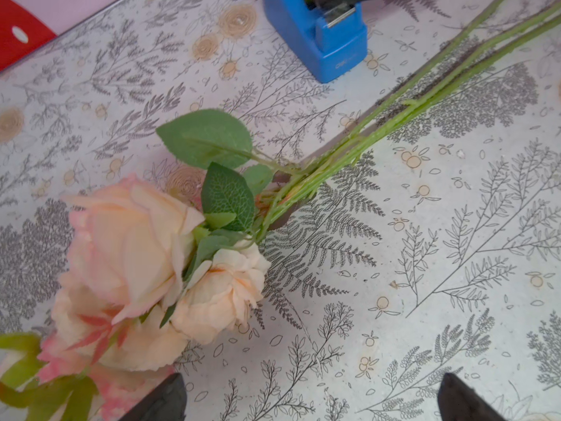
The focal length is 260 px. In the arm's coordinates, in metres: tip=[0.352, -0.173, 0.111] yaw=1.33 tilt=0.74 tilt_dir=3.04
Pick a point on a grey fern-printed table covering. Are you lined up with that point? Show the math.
Grey fern-printed table covering: at (496, 254)
Spot straight below the gripper: (334, 346)
Gap right in the picture ~ 0.117 m
Gap up in the picture ~ 0.057 m
Picture right, in the arm's axes = (cos(yaw), sin(yaw)) = (cos(1.33), sin(1.33)) = (0.238, 0.971)
Picture up, in the arm's axes = (-sin(yaw), cos(yaw)) = (-0.971, 0.238)
Move = gap right * picture right + gap up * picture up = 0.117 * (0.238, 0.971) + 0.057 * (-0.971, 0.238) = (-0.028, 0.127) m
Target = tip + move = (0.352, -0.173) + (-0.028, 0.127) = (0.324, -0.046) m
Length of the move = sqrt((-0.028)**2 + 0.127**2) = 0.130 m
Lined up (within 0.02 m)? 0.130 >= 0.02, so no
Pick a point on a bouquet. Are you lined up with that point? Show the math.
Bouquet: at (163, 280)
Spot straight below the gripper: (334, 346)
Gap right in the picture ~ -0.073 m
Gap up in the picture ~ 0.036 m
Picture right, in the arm's axes = (cos(yaw), sin(yaw)) = (cos(1.33), sin(1.33)) = (0.238, 0.971)
Picture up, in the arm's axes = (-sin(yaw), cos(yaw)) = (-0.971, 0.238)
Move = gap right * picture right + gap up * picture up = -0.073 * (0.238, 0.971) + 0.036 * (-0.971, 0.238) = (-0.052, -0.062) m
Target = tip + move = (0.352, -0.173) + (-0.052, -0.062) = (0.300, -0.235) m
Length of the move = sqrt((-0.052)**2 + (-0.062)**2) = 0.081 m
Lined up (within 0.02 m)? 0.081 >= 0.02, so no
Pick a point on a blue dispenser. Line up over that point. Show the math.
Blue dispenser: at (328, 45)
Spot straight below the gripper: (334, 346)
Gap right in the picture ~ 0.003 m
Gap up in the picture ~ 0.210 m
Picture right, in the arm's axes = (cos(yaw), sin(yaw)) = (cos(1.33), sin(1.33)) = (0.238, 0.971)
Picture up, in the arm's axes = (-sin(yaw), cos(yaw)) = (-0.971, 0.238)
Move = gap right * picture right + gap up * picture up = 0.003 * (0.238, 0.971) + 0.210 * (-0.971, 0.238) = (-0.203, 0.053) m
Target = tip + move = (0.352, -0.173) + (-0.203, 0.053) = (0.149, -0.120) m
Length of the move = sqrt((-0.203)**2 + 0.053**2) = 0.210 m
Already lined up (within 0.02 m)? 0.210 >= 0.02, so no
